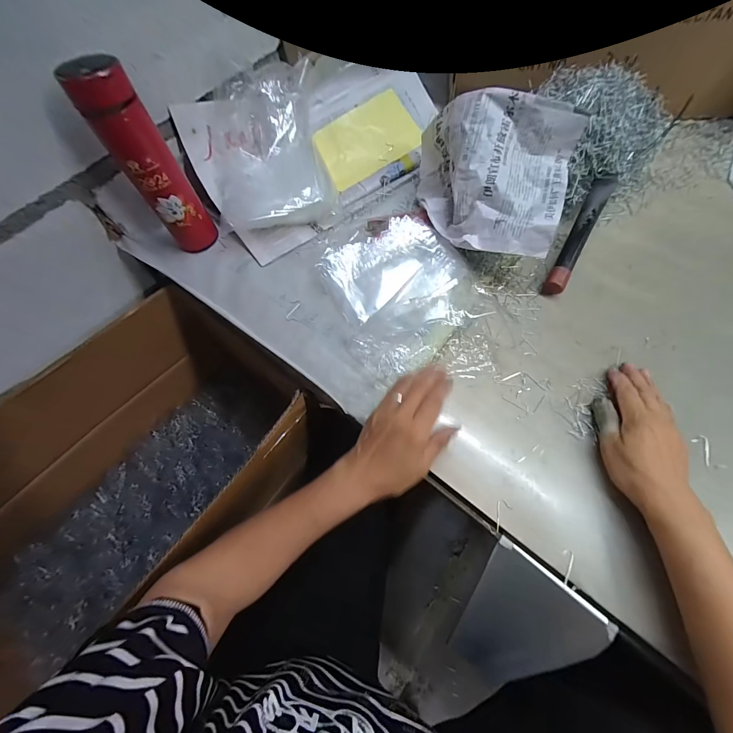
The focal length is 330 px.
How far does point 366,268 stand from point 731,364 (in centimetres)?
47.1

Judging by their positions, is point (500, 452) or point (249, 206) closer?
point (500, 452)

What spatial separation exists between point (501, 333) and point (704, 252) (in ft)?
1.12

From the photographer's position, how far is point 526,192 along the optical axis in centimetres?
42.8

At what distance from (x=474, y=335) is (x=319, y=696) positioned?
405mm

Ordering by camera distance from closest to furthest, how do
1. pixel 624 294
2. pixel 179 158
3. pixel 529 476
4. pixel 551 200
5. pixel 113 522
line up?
1. pixel 529 476
2. pixel 551 200
3. pixel 624 294
4. pixel 179 158
5. pixel 113 522

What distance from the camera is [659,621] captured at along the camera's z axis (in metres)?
0.30

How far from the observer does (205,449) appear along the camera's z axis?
0.67 meters

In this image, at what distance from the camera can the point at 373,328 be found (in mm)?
446

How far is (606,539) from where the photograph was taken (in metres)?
0.33

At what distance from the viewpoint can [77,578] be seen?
0.55 metres

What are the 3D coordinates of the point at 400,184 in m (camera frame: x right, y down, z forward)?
(0.059, -0.319, 0.585)

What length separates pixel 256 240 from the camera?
0.53m

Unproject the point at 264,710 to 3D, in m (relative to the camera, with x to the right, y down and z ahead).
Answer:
(-0.076, 0.255, 0.247)

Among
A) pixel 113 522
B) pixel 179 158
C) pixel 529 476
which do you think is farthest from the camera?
pixel 113 522

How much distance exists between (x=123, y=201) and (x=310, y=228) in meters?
0.29

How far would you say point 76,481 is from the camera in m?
0.61

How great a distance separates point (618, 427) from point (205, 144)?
70.9 cm

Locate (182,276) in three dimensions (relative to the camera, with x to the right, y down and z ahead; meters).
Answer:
(-0.299, -0.146, 0.542)

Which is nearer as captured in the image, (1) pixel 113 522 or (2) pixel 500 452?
(2) pixel 500 452

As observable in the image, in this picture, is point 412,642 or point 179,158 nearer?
point 179,158

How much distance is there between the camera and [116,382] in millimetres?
581

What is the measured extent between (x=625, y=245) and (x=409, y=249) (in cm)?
32.8
